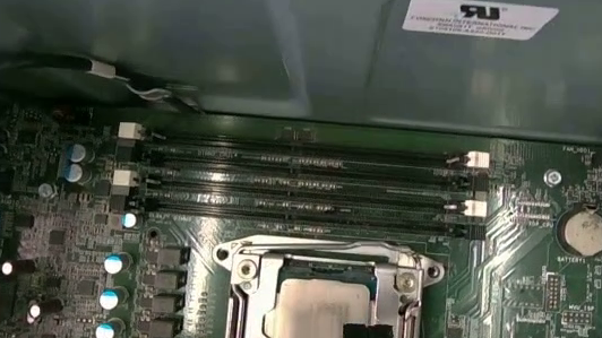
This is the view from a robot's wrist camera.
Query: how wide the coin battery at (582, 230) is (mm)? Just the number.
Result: 22
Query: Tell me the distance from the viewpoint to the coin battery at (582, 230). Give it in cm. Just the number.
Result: 19.7
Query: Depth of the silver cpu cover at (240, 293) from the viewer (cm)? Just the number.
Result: 19.3
